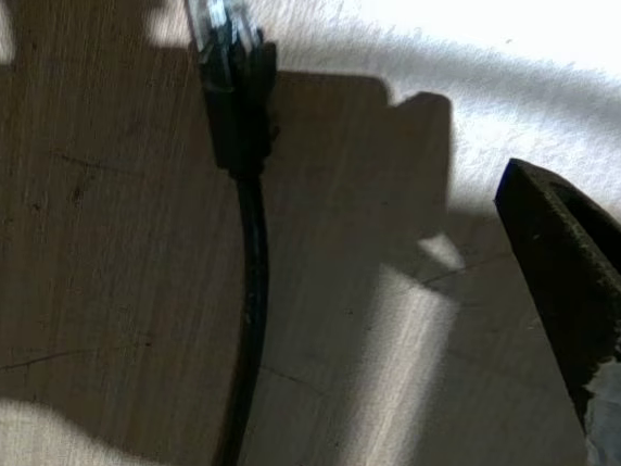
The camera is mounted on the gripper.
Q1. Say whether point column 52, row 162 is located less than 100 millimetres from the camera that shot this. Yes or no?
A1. no

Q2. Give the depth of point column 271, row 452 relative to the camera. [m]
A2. about 0.219 metres

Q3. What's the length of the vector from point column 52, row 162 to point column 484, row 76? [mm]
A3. about 106 millimetres

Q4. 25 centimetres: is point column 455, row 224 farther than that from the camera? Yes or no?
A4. no

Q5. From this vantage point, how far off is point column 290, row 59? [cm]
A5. about 16.2 centimetres

